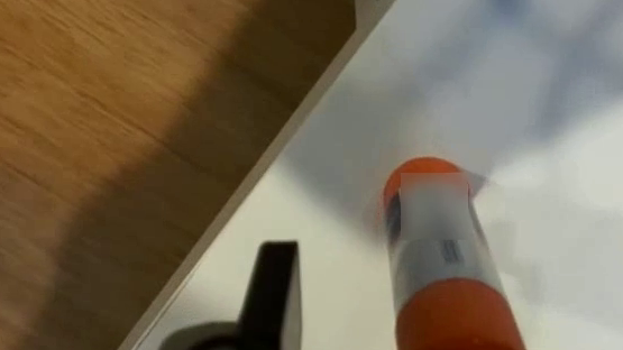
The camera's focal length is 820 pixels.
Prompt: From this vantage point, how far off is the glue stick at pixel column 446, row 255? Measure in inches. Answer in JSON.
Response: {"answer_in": 7.6}

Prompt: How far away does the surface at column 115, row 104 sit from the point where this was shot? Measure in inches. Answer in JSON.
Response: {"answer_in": 40.7}

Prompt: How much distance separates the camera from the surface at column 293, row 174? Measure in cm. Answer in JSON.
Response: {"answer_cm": 25.7}

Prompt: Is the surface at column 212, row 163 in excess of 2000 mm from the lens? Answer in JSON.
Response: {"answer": false}

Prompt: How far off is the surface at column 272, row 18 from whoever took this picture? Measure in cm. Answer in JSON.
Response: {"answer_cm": 98.3}

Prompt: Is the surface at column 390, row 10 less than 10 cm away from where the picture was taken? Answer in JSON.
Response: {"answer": false}

